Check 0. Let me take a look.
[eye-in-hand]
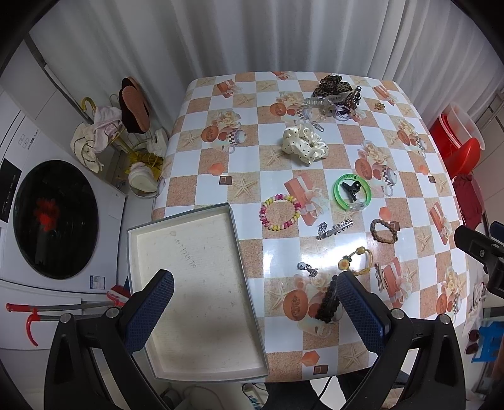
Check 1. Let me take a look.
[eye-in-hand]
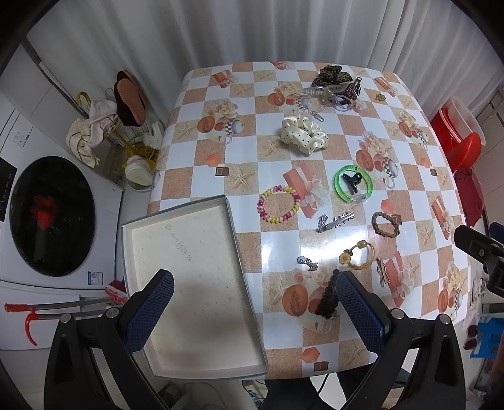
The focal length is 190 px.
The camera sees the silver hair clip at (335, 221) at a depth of 30.9 centimetres.
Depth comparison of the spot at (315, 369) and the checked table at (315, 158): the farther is the checked table at (315, 158).
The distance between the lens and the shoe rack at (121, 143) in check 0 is 77.9 centimetres.
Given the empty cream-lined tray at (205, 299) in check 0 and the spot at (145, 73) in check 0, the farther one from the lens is the spot at (145, 73) in check 0.
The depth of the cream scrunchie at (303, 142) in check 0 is 33.5 centimetres.
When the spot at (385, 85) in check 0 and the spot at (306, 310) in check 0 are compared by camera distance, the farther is the spot at (385, 85) in check 0.
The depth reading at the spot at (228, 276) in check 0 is 31.2 centimetres.
